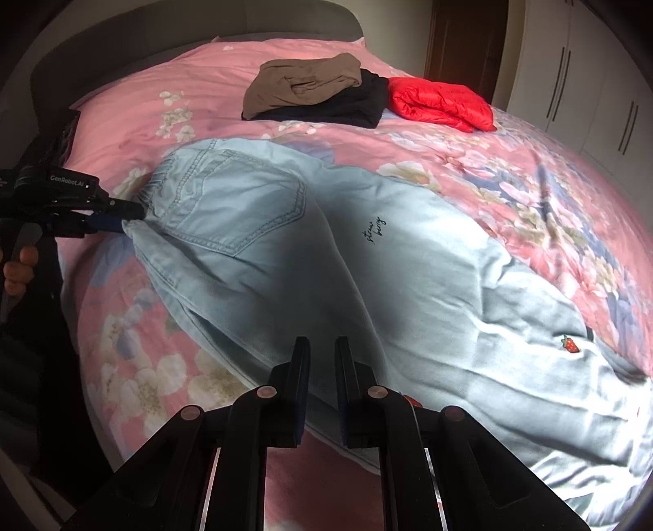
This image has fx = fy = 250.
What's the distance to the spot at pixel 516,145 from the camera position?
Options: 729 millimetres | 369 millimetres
369 millimetres

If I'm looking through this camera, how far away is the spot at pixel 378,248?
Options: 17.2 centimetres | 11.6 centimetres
17.2 centimetres

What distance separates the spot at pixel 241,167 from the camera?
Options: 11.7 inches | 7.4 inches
7.4 inches

